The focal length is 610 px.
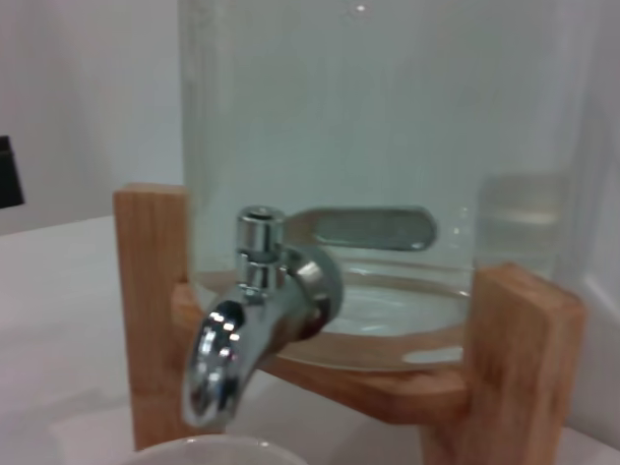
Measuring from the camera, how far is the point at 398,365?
0.21 meters

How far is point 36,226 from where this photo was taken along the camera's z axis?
88.9 centimetres

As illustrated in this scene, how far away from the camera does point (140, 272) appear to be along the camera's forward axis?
0.28 metres

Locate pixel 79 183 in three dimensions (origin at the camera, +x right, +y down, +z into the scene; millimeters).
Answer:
(-289, -61, 782)

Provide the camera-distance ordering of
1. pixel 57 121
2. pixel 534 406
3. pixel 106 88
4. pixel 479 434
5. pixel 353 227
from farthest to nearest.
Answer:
1. pixel 57 121
2. pixel 106 88
3. pixel 479 434
4. pixel 534 406
5. pixel 353 227

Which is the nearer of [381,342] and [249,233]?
[249,233]

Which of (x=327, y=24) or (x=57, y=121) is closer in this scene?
(x=327, y=24)

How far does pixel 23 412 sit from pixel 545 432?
0.29 metres

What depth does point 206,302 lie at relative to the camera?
239 mm

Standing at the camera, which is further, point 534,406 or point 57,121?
point 57,121

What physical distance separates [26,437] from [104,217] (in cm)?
40.1

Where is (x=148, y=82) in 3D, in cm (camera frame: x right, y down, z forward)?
(-16.0, -14.8, 61.7)

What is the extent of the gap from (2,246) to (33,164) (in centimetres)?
29.1

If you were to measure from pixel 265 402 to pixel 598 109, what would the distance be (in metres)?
0.24

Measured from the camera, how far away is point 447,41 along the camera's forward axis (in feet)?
0.59

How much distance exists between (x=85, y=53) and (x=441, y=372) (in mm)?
616

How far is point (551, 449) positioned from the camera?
188 mm

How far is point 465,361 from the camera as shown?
20.4 cm

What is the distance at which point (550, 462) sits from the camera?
19.1cm

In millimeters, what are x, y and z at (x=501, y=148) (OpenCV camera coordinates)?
(67, -29, 215)

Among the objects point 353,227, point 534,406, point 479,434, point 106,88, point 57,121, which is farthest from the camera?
point 57,121

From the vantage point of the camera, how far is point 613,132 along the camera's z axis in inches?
12.18

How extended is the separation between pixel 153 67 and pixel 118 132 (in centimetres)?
11.4
